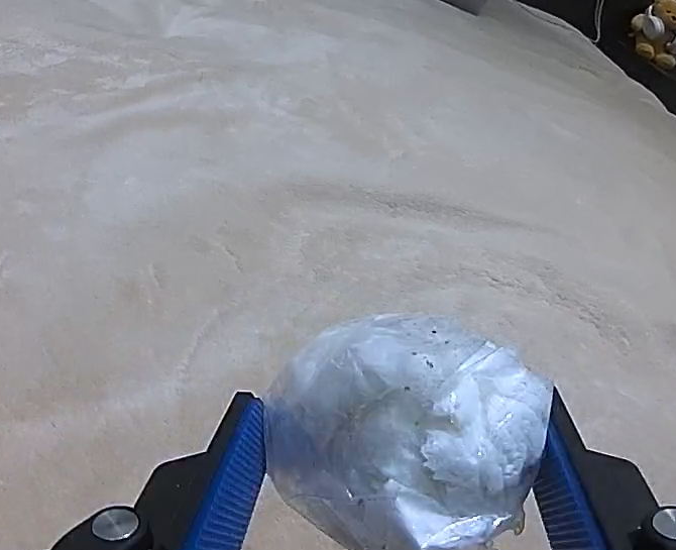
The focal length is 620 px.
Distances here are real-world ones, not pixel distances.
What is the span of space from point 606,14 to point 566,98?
1.27 meters

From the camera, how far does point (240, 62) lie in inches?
21.53

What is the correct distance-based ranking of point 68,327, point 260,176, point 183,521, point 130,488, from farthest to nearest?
point 260,176, point 68,327, point 130,488, point 183,521

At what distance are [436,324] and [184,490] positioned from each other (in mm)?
54

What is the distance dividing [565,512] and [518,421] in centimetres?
1.9

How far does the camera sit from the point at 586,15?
6.204ft

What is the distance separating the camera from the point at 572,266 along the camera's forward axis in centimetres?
44.2

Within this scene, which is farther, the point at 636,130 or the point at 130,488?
the point at 636,130

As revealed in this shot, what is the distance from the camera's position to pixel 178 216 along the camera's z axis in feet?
1.08

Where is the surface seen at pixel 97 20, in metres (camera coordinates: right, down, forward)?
(-0.234, -0.238, 0.528)

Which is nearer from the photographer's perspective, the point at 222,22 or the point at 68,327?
the point at 68,327

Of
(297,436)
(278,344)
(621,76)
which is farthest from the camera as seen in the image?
(621,76)

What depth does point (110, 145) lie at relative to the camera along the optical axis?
1.186ft

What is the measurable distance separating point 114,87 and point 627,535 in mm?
440

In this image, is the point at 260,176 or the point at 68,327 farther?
the point at 260,176

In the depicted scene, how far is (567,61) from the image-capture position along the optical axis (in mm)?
1295

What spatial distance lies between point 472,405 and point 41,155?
31.5 centimetres

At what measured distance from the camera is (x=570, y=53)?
4.517ft

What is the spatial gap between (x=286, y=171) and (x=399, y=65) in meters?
0.37

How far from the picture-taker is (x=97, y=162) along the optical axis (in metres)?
0.34

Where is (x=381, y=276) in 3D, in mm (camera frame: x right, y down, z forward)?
(25, 1, 357)

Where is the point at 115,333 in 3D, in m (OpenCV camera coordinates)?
(-0.093, 0.025, 0.249)

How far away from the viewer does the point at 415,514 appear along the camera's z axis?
0.303 feet
